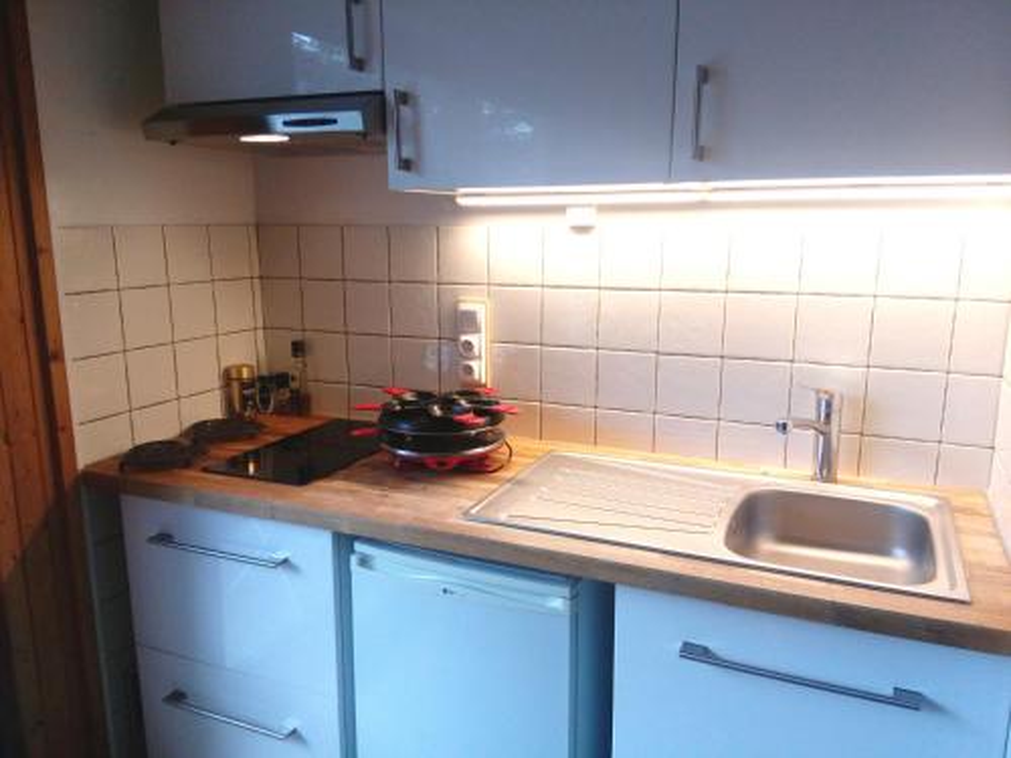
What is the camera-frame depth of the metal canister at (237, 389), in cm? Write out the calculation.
Edge pixels: (239, 363), (239, 416)
Real size across the view ≈ 13.8 cm
Size in pixels = 416 - 363 = 53 px
Focal length ≈ 780 px
Depth = focal length · real size / size in pixels = 780 · 13.8 / 53 = 203.1 cm
